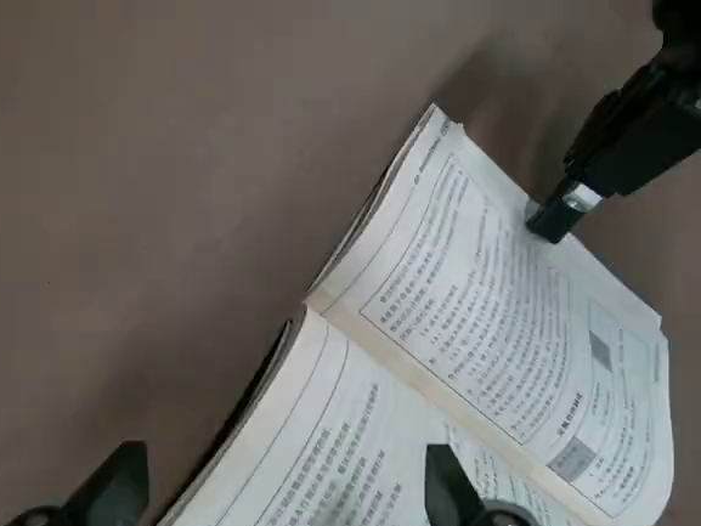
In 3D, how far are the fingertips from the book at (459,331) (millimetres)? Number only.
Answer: 120
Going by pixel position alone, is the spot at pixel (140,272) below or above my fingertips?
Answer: above
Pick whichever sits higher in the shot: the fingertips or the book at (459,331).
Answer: the book at (459,331)
